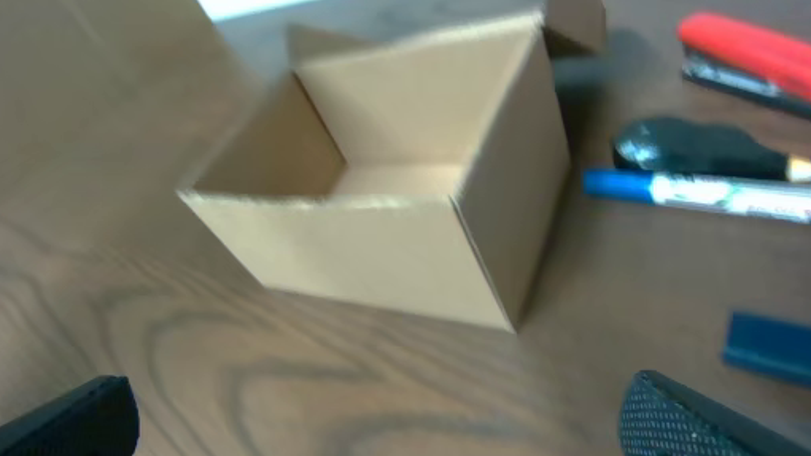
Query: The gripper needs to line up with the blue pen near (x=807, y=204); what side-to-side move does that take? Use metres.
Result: right by 0.200 metres
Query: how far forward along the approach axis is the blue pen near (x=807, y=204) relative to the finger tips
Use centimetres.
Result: about 14.8 centimetres
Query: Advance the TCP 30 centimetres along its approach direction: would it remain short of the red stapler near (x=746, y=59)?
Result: nope
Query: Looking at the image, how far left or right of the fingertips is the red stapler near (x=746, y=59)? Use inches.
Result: right by 8.3 inches
